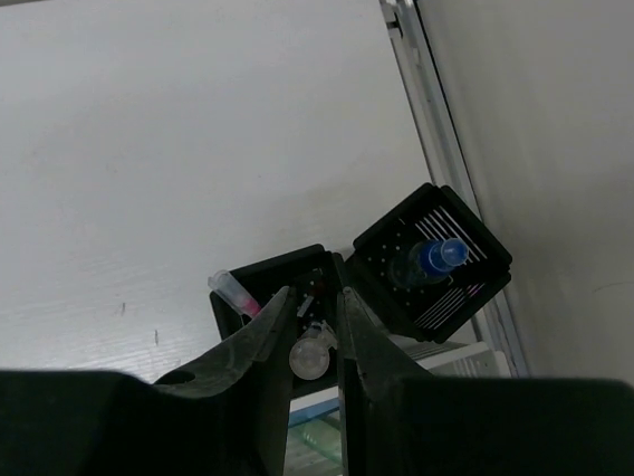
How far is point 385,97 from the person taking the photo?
41.8 cm

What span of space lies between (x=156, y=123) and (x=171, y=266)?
131 mm

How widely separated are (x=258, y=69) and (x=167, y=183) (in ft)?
0.447

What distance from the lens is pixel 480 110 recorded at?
41.7 cm

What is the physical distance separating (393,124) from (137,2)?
0.881 ft

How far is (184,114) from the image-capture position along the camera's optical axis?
1.323 feet

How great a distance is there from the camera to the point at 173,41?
415 millimetres

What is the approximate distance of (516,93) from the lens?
1.159 ft

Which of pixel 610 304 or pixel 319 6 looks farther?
pixel 319 6

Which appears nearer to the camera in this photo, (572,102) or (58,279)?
(572,102)

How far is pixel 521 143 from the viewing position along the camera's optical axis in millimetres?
361

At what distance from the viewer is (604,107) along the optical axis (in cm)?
26.3

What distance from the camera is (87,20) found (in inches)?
16.28

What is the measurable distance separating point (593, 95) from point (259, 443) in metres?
0.297

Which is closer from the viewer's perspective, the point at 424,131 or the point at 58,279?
the point at 58,279

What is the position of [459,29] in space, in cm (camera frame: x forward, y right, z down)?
(42.4, 14.0, -20.4)

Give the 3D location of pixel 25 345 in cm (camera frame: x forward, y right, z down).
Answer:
(36.0, -23.7, 8.8)

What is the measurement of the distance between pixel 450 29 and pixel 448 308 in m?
0.296

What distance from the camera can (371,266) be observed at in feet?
1.259

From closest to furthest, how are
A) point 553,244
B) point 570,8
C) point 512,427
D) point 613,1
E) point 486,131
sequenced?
point 512,427, point 613,1, point 570,8, point 553,244, point 486,131

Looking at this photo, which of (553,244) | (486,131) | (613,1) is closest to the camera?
(613,1)

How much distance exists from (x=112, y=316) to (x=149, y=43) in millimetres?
252

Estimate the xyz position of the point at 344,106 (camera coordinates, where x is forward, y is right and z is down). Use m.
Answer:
(0.414, 0.026, -0.124)
